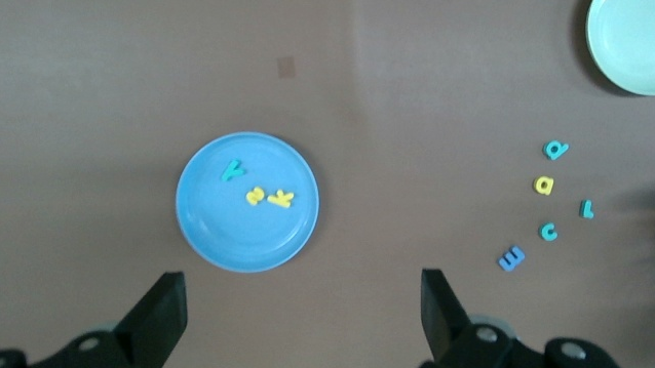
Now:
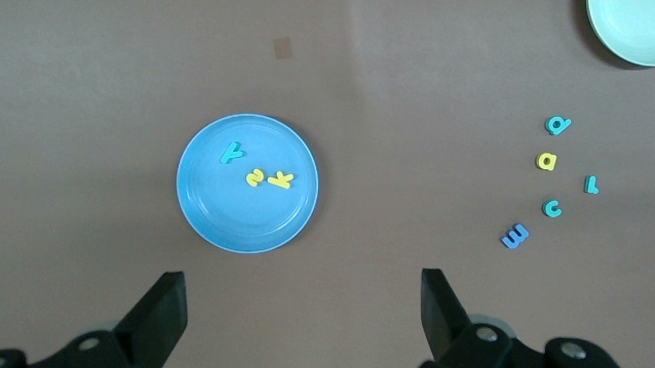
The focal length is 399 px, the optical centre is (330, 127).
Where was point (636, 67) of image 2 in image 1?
[631, 95]
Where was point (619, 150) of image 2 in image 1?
[614, 175]
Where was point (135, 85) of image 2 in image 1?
[136, 100]
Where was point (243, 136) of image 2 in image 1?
[245, 154]
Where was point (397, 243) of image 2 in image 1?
[395, 263]
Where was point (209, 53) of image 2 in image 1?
[212, 70]
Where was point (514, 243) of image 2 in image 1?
[510, 265]
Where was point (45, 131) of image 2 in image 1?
[43, 144]
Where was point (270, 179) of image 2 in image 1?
[270, 198]
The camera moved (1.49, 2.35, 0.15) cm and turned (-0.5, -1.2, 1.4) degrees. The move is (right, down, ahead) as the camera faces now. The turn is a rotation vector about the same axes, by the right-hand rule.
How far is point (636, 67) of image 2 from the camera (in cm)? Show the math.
Same point in image 1: (631, 95)
Lens distortion: small
With the camera's turn undone = (631, 95) rotated by (0.5, 1.2, -1.4) degrees = (644, 83)
Disparity in y = 83 - 67 = 16 px
Pixels from centre = 83 - 127 = -44 px
Depth = (focal length · move down - pixels from centre · move ahead) / disparity = (399 · 2.35 - (-44) · 0.15) / 16 = (937.65 - (-6.6)) / 16 = 944.25 / 16 = 59.0 cm
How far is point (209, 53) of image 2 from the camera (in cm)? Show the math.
Same point in image 1: (212, 70)
Lens distortion: small
With the camera's turn undone = (212, 70) rotated by (0.5, 1.2, -1.4) degrees = (220, 70)
Disparity in y = 70 - 53 = 17 px
Pixels from centre = 70 - 127 = -57 px
Depth = (focal length · move down - pixels from centre · move ahead) / disparity = (399 · 2.35 - (-57) · 0.15) / 17 = (937.65 - (-8.55)) / 17 = 946.2 / 17 = 55.7 cm
